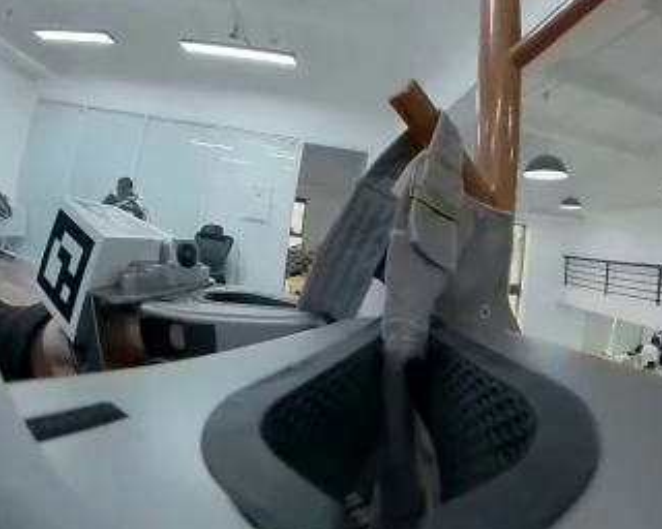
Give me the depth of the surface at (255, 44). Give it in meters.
3.43
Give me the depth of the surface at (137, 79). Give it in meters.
3.58
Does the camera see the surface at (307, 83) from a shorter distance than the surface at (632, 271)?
Yes.
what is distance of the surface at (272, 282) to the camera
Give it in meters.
4.06
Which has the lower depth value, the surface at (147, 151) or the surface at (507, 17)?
surface at (507, 17)
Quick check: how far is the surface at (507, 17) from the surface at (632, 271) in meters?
7.56
